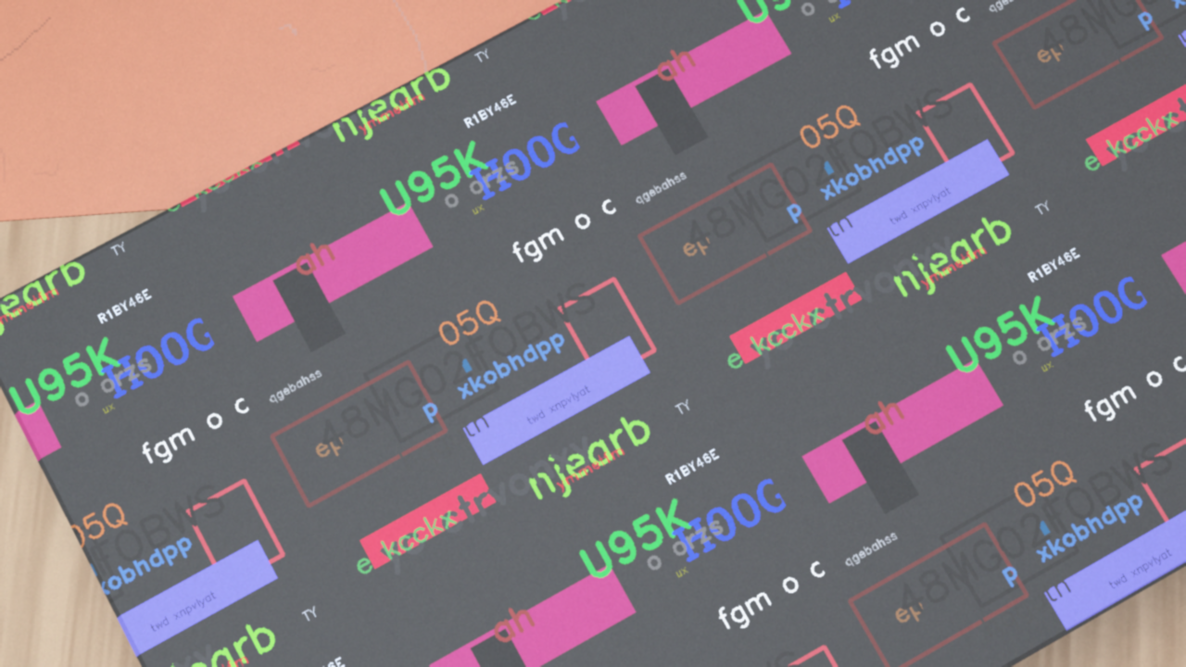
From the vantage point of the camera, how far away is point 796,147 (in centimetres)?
28.2

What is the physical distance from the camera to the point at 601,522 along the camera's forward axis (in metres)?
0.272

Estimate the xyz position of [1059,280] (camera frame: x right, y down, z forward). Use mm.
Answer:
(68, -8, 278)

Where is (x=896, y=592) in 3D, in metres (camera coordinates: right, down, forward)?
(0.043, 0.037, 0.270)

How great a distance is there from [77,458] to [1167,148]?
16.5cm

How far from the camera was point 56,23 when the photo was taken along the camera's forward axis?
338 mm

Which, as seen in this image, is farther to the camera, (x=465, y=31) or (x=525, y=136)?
(x=465, y=31)

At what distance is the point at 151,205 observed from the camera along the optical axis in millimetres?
332

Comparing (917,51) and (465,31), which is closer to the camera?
(917,51)

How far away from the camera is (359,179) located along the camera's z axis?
282mm

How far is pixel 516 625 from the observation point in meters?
0.270

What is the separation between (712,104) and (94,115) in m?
0.117

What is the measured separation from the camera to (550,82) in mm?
284

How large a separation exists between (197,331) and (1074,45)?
13.6cm

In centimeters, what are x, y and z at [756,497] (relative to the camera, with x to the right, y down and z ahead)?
(2.3, 2.3, 27.3)

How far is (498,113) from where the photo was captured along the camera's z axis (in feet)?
0.930

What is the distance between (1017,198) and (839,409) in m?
0.041

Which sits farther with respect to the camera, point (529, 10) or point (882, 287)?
point (529, 10)

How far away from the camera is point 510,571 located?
0.271 m

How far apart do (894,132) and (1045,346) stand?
0.126 ft
